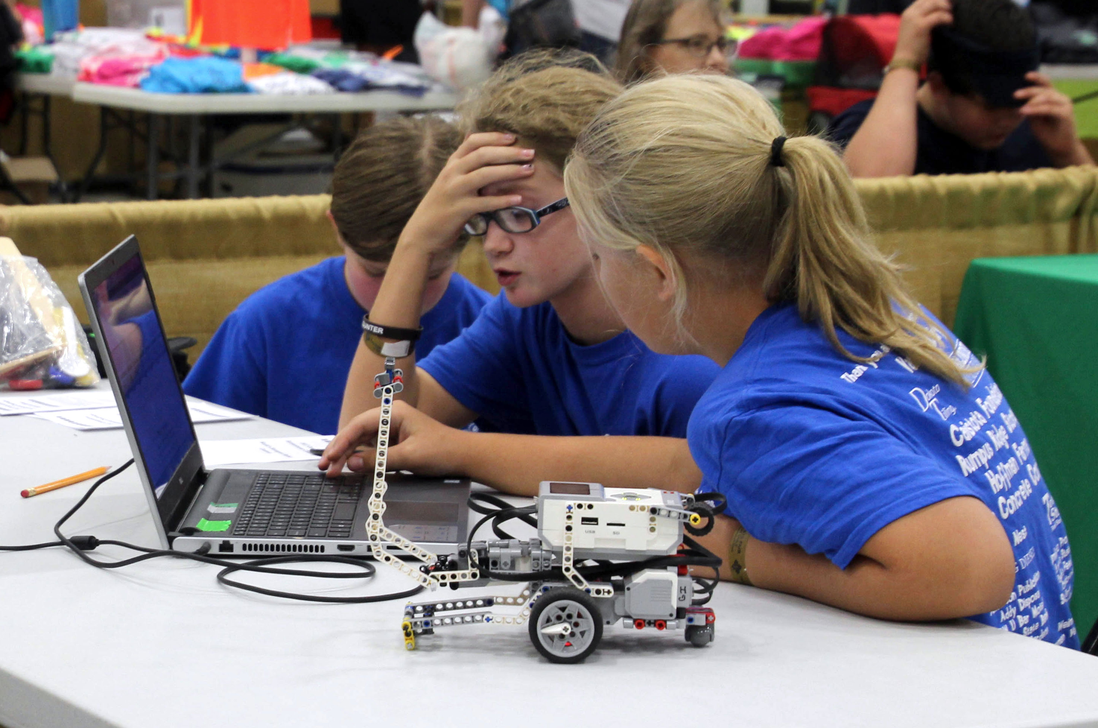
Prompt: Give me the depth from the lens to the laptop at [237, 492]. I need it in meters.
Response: 1.55 m

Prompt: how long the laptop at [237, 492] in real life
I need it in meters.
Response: 0.41 m

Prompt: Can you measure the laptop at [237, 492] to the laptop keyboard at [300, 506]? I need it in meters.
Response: 0.07 m

